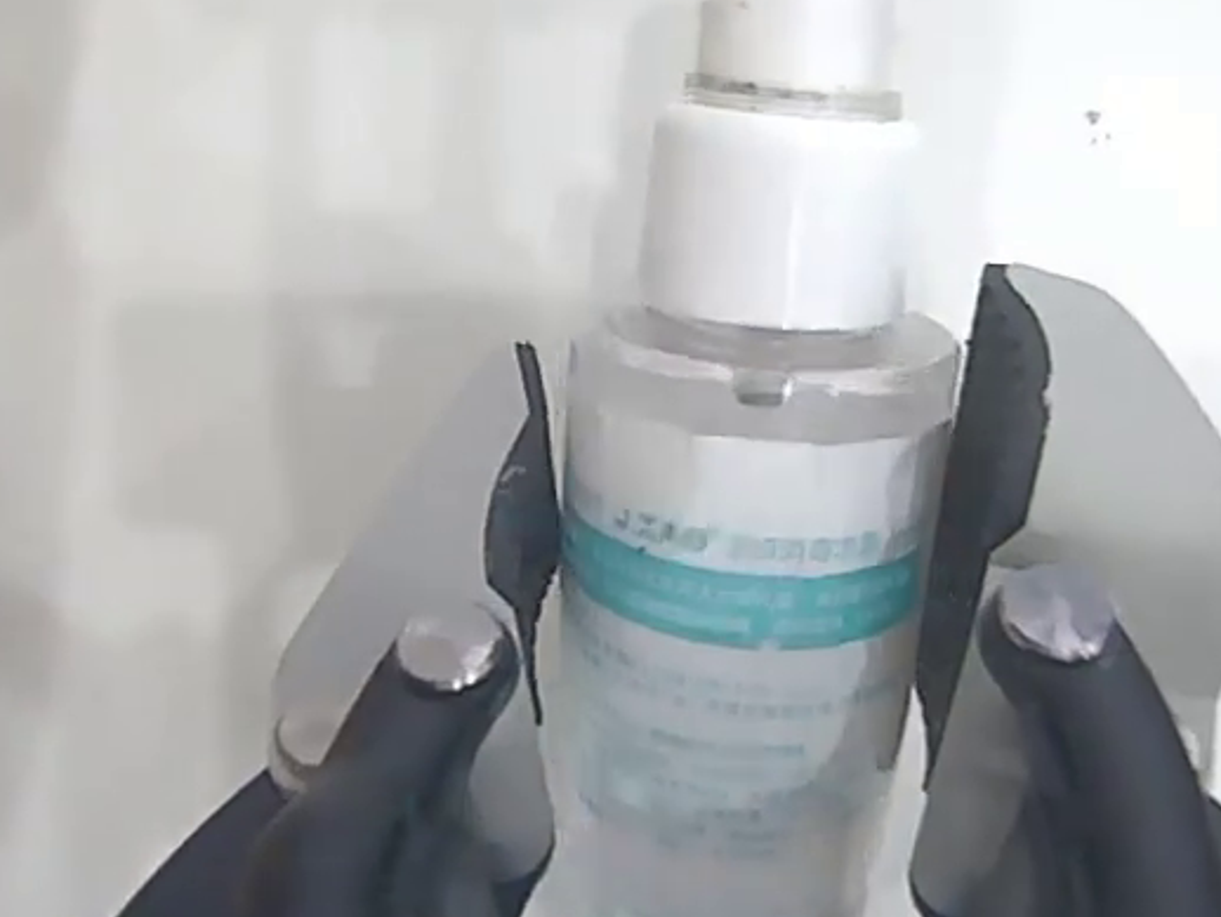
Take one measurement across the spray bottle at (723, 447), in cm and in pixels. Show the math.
Actual span ≈ 3.6 cm
Edges: (566, 424), (939, 480)
Span in the image = √((939 - 566)² + (480 - 424)²) = 377 px
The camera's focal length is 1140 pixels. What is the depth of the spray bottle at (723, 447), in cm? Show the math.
Depth = focal length × actual span / span in the image = 1140 × 3.6 / 377 = 10.9 cm
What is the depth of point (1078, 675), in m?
0.083
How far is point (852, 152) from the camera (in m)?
0.100
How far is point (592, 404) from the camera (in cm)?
10.8
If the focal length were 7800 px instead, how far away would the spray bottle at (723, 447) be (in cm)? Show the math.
Depth = focal length × actual span / span in the image = 7800 × 3.6 / 377 = 74.5 cm
